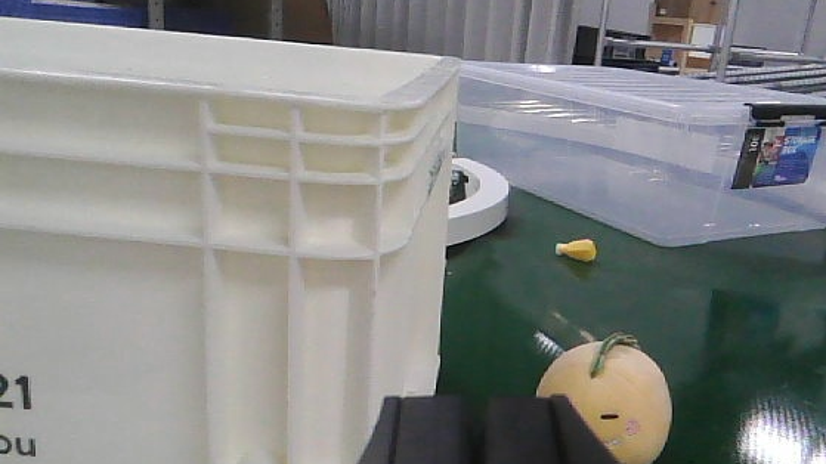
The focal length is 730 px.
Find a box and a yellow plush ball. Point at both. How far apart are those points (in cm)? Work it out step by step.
Box: at (674, 160), depth ~ 86.9 cm
Yellow plush ball: at (615, 386), depth ~ 39.5 cm
Offset in the image plane ~ 24.5 cm
Depth offset = 86.9 - 39.5 = 47.4 cm
Distance = sqrt(offset in the image plane**2 + depth offset**2) = sqrt(24.5**2 + 47.4**2) = 53.4 cm
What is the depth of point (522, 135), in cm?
111.3
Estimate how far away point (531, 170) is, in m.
1.111
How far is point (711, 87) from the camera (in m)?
1.152
